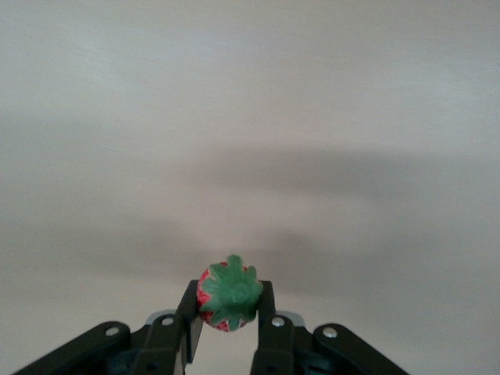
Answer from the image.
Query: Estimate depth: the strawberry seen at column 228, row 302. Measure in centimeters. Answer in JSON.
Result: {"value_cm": 13.3}
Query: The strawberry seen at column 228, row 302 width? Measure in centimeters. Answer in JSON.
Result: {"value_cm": 3.0}
